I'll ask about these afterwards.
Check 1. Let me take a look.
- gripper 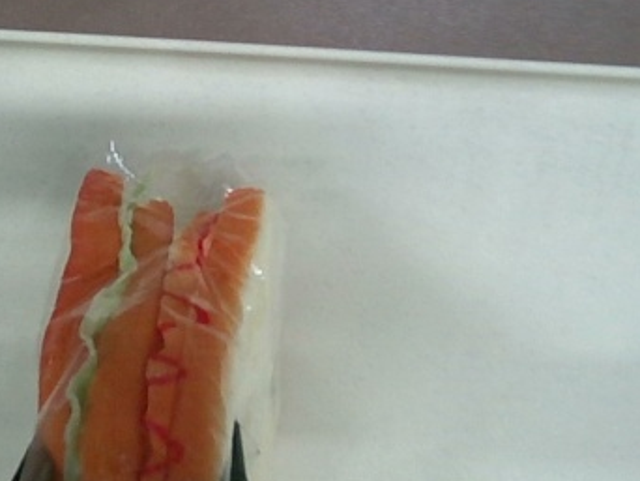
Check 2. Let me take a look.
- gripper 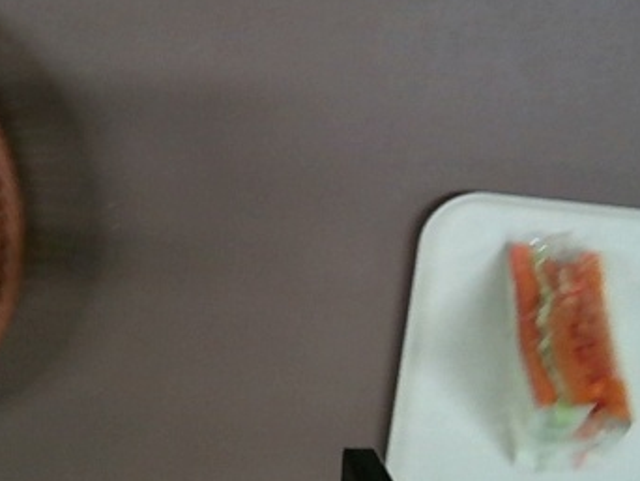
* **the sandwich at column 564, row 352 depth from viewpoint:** 43.2 centimeters
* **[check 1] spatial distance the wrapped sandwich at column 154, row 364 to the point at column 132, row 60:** 11.4 centimeters
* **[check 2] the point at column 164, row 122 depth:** 42.8 centimeters
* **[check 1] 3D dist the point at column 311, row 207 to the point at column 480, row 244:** 5.6 centimeters
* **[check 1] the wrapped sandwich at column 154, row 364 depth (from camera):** 14.8 centimeters
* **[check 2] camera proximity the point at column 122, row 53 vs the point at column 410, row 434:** the point at column 122, row 53
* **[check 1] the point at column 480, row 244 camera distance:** 24.3 centimeters
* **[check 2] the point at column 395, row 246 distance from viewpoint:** 45.4 centimeters
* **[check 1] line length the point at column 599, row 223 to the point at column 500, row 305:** 4.1 centimeters
